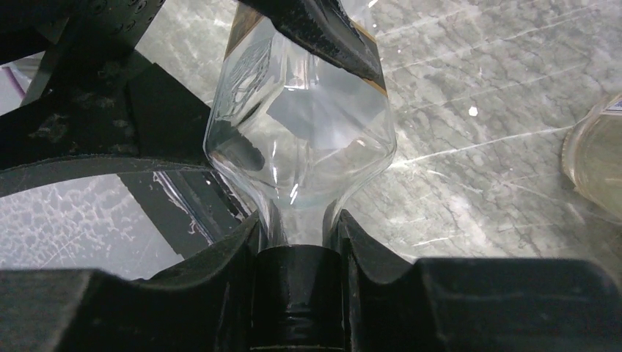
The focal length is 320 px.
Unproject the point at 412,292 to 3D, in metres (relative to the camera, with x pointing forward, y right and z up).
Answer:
(0.037, 0.011, -0.014)

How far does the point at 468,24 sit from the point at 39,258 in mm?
607

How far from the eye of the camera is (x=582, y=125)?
0.23m

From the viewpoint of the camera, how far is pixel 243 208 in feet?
1.10

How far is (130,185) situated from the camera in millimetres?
368

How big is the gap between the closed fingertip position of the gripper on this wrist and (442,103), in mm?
170

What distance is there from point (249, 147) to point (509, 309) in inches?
3.59

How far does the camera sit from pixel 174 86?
151 millimetres

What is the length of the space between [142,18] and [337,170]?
9.9 cm

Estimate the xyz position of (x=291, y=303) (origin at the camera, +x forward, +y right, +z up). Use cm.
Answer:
(9.2, -0.7, -3.8)

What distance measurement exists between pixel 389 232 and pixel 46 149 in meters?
0.26

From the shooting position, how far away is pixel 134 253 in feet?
1.29

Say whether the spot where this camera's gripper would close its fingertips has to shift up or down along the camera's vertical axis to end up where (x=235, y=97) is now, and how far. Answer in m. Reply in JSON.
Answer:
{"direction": "up", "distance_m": 0.046}

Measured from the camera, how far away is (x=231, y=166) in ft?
0.38

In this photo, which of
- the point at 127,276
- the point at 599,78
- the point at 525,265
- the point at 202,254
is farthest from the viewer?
the point at 127,276

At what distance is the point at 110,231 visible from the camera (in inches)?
15.70

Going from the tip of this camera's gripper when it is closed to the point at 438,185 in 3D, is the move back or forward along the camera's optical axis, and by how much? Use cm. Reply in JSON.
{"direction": "forward", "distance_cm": 12.3}

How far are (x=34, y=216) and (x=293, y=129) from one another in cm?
51.3

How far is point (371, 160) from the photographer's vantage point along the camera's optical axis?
123 mm

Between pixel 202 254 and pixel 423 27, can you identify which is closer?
pixel 202 254

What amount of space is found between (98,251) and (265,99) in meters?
0.43

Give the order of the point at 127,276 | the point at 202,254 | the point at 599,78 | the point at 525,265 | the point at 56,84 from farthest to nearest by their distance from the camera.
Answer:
the point at 127,276 > the point at 599,78 > the point at 56,84 > the point at 202,254 > the point at 525,265

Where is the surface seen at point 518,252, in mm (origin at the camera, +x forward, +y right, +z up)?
(266, 170, -66)

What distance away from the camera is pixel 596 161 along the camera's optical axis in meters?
0.23

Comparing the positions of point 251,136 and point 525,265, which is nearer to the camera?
point 525,265

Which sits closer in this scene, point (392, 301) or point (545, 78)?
point (392, 301)

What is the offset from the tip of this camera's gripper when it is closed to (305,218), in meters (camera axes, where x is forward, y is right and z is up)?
(-0.042, 0.002, 0.004)
